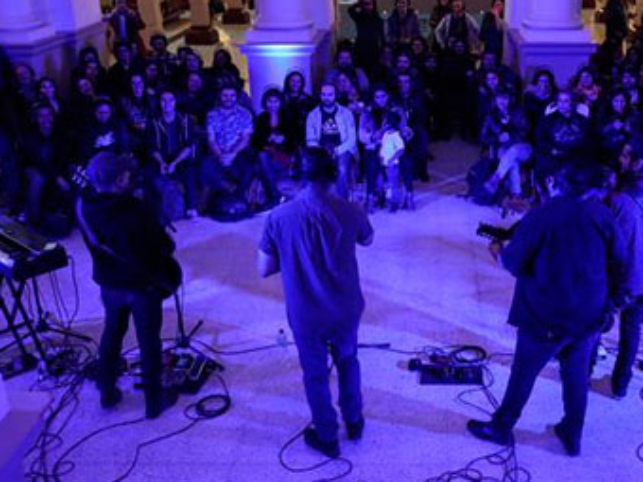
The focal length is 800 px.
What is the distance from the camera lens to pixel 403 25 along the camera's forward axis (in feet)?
37.6

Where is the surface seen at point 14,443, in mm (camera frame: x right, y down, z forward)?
(-1002, 662, 2822)

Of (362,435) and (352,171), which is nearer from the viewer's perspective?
(362,435)

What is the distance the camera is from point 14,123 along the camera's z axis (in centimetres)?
879

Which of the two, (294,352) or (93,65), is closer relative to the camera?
(294,352)

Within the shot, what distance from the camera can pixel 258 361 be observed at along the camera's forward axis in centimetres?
554

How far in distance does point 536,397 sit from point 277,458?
1.63 metres

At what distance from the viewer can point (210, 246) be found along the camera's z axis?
7394 millimetres

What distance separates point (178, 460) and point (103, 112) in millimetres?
4042

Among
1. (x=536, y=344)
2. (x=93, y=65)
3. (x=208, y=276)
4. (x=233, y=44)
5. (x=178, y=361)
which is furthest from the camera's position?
(x=233, y=44)

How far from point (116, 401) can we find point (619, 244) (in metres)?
3.16

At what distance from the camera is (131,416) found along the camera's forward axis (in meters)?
5.07

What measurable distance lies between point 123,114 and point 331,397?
441cm

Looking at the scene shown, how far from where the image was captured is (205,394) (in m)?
5.23

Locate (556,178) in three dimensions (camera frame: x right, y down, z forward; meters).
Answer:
(1.15, -0.30, 3.82)

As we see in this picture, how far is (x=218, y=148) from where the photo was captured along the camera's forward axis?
7.92m

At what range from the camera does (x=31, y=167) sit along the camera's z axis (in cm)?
785

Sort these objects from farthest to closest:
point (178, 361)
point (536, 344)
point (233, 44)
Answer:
1. point (233, 44)
2. point (178, 361)
3. point (536, 344)

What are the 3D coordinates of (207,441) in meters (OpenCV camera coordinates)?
(-0.64, 1.15, 4.79)

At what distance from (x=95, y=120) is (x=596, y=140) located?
15.4 feet

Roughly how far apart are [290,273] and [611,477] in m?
2.05

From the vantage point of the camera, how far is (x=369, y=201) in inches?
321

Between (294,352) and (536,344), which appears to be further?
(294,352)
